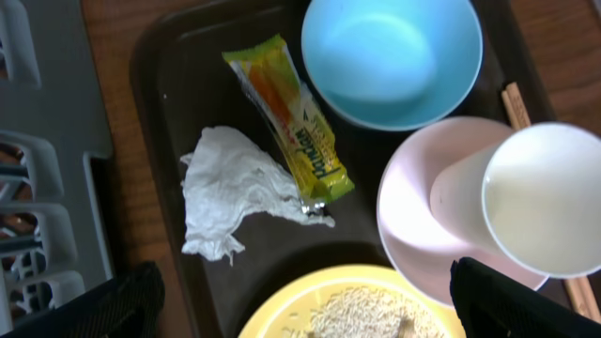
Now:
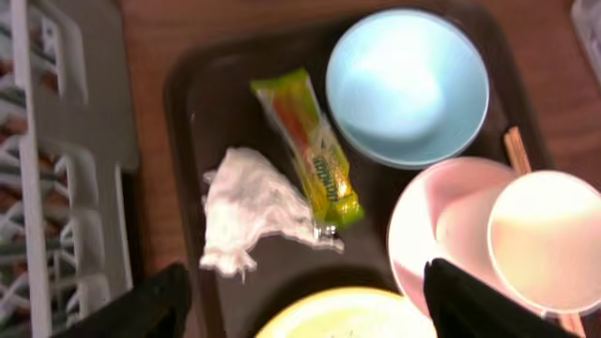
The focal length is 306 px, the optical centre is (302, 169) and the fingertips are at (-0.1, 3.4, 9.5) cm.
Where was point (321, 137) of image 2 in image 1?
[303, 109]
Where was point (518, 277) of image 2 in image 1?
[519, 244]
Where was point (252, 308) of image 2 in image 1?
[243, 291]
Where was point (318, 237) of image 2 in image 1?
[307, 215]
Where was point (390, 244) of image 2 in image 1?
[380, 216]
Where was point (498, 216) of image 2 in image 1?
[493, 178]
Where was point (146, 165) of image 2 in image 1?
[120, 153]
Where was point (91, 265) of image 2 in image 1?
[59, 262]
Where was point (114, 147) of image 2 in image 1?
[80, 136]
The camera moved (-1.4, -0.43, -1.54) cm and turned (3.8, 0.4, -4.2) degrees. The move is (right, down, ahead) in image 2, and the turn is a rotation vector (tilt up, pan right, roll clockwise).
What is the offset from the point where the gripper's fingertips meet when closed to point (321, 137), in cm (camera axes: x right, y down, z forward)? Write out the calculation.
Match in image 1: (303, 109)
Lens distortion: small
With the camera's turn undone = (303, 109) rotated by (-3.8, -0.4, 4.2) degrees = (304, 130)
Parallax in x = 304 - 321 = -17 px
Pixels from centre = 304 - 302 = 2 px
Depth = (focal length · move right - pixels from centre · move ahead) / parallax = (306 · (-1.4) - 2 · (-1.54)) / (-17) = (-428.4 - (-3.08)) / (-17) = -425.32 / (-17) = 25.0 cm
Right of the camera = (x - centre x) · depth / focal length = (321 - 302) · 25.0 / 306 = 1.6 cm
Down from the camera = (y - centre y) · depth / focal length = (137 - 169) · 25.0 / 306 = -2.6 cm
From the fingertips = (right, down, depth) - fingertips = (1.6, -2.6, 25.0) - (-0.1, 3.4, 9.5) = (1.7, -6.0, 15.5) cm
Is that point where the fingertips would close? no
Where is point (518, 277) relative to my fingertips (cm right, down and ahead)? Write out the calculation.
Match in image 1: (519, 244)
Lens distortion: small
With the camera's turn undone = (519, 244) rotated by (-3.8, -0.4, 4.2) degrees = (513, 281)
Parallax in x = 513 - 518 = -5 px, too small to triangulate
Depth by eye ≈ 17.0 cm
Right of the camera ≈ 12.2 cm
Down from the camera ≈ 6.1 cm
From the fingertips = (right, down, depth) - fingertips = (12.2, 6.1, 17.0) - (-0.1, 3.4, 9.5) = (12.3, 2.7, 7.5) cm
Is that point where the fingertips would close? no
